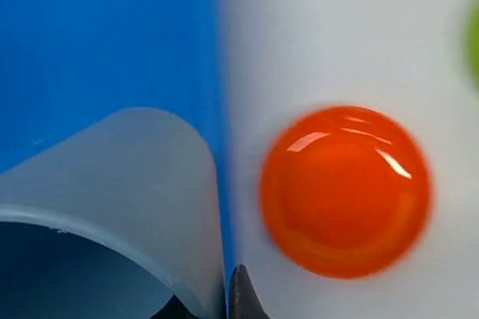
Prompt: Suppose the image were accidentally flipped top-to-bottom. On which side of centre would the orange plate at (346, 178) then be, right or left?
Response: Right

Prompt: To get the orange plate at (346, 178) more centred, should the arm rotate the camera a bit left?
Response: No

